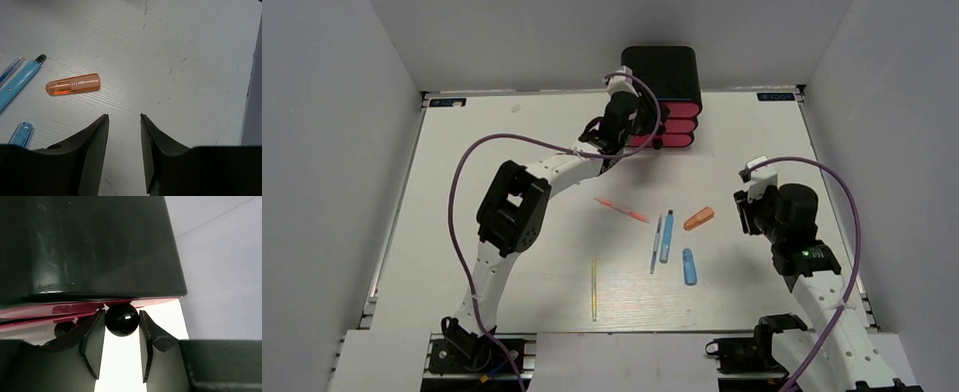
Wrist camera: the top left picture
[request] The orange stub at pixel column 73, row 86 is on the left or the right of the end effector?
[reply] left
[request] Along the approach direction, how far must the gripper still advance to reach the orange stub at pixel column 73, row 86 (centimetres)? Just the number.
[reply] 9.6
